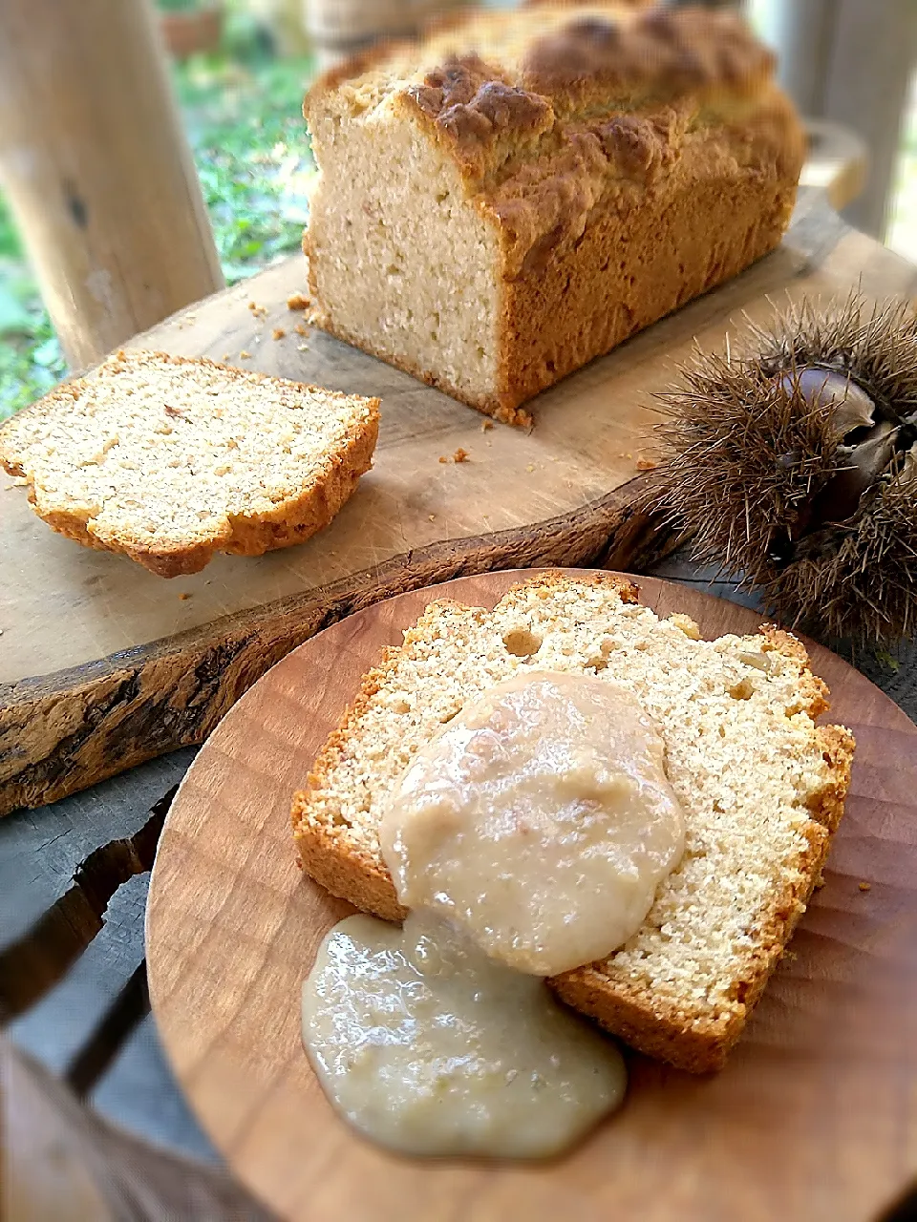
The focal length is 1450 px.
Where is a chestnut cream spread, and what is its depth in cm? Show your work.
Location: (497, 925)
Endpoints: (409, 1152), (592, 676)
Apparent size = √((592 − 409)² + (1152 − 676)²) = 510 px
True size ≈ 9.0 cm
Depth = focal length × true size ÷ apparent size = 1450 × 9.0 ÷ 510 = 25.6 cm
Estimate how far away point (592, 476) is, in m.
0.369
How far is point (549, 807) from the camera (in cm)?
25.9
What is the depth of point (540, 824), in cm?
25.7
